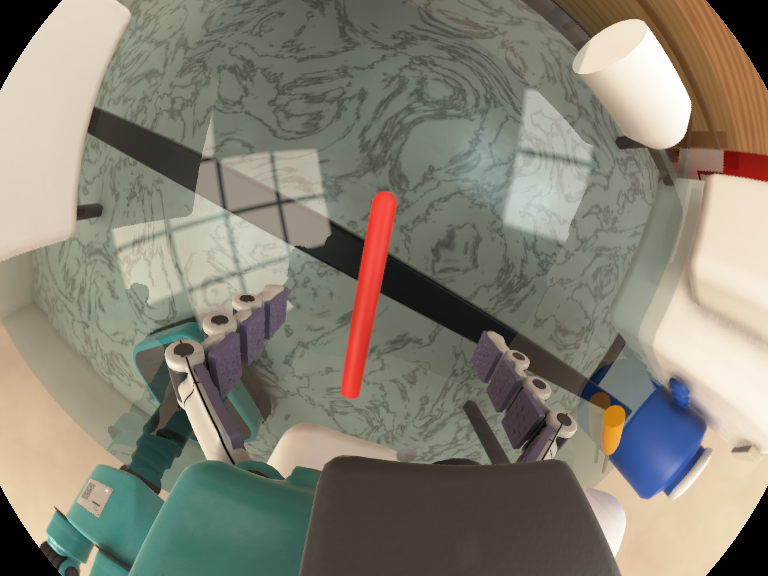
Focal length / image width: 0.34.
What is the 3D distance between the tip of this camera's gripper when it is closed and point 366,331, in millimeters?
34

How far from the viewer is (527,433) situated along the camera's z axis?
3.31 inches

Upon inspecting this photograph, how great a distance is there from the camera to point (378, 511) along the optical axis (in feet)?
0.05

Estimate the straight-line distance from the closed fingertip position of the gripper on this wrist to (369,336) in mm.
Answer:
38

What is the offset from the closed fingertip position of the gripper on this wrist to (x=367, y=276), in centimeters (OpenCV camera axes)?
(-1.1, -3.0, 1.8)

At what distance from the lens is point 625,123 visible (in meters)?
0.14

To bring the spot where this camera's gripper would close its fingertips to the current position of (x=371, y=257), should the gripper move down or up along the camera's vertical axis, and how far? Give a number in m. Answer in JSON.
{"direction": "up", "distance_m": 0.042}

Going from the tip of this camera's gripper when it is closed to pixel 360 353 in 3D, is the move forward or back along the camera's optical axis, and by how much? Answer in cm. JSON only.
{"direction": "forward", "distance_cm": 3.4}

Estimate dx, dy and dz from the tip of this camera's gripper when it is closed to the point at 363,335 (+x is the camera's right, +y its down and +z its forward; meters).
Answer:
(-0.015, 0.010, 0.030)

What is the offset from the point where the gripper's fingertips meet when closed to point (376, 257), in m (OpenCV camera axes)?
(-0.005, -0.042, 0.015)

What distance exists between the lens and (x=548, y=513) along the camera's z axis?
1.5 cm

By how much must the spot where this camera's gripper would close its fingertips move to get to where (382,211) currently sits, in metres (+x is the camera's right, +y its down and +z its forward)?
(-0.001, -0.069, 0.006)

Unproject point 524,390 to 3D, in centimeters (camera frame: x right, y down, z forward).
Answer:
(6.1, 4.5, 9.6)

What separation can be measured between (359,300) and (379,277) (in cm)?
2.0

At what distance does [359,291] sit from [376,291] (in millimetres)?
11

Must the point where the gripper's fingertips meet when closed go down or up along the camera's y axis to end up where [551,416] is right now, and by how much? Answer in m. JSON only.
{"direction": "down", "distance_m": 0.028}

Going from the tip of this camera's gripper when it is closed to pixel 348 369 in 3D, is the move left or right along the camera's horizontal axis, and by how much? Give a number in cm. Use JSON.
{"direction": "left", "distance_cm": 2.7}

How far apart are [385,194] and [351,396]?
0.15 metres

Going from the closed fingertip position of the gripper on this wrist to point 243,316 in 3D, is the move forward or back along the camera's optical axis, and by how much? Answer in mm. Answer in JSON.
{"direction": "back", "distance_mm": 48}

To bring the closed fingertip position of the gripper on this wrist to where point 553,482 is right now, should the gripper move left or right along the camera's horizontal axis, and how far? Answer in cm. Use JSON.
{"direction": "right", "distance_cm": 1.9}
